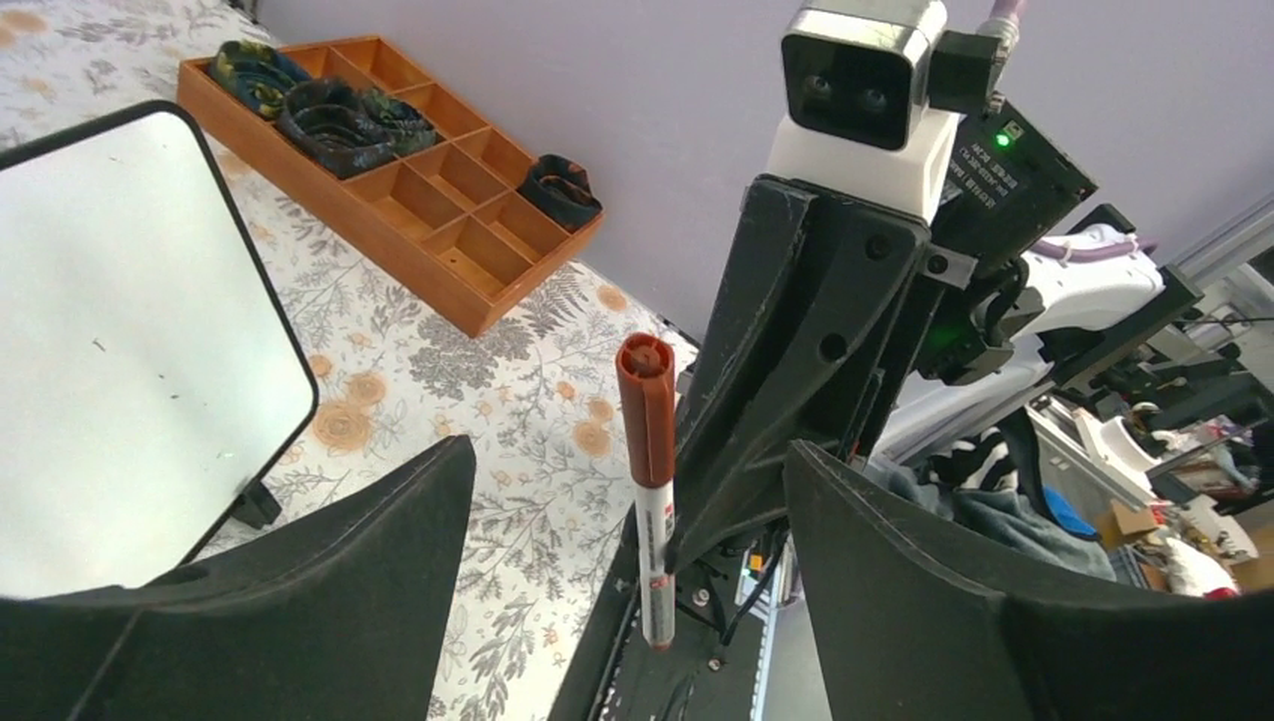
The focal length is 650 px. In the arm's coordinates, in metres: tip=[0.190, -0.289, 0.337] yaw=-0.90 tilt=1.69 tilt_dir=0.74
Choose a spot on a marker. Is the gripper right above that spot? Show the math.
Marker: pixel (643, 359)
Going straight down, the gripper lands at: (630, 448)
Offset right in the picture ~ -0.010 m, after correcting for the viewing angle (in raw pixels, the point is right of the landing spot)
Offset up in the picture ~ 0.002 m
Picture right, in the arm's axes = (cos(yaw), sin(yaw)) = (cos(-0.90), sin(-0.90)) = (0.622, -0.783)
Picture up, in the arm's axes = (-sin(yaw), cos(yaw)) = (0.783, 0.622)
Move = offset right * picture right + offset up * picture up = -0.010 * (0.622, -0.783) + 0.002 * (0.783, 0.622) = (-0.005, 0.009) m
New position = tip + move = (0.190, -0.289) + (-0.005, 0.009) = (0.185, -0.280) m
Distance to move = sqrt((-0.005)**2 + 0.009**2) = 0.010 m
Lined up (within 0.02 m)? 0.010 < 0.02, so yes
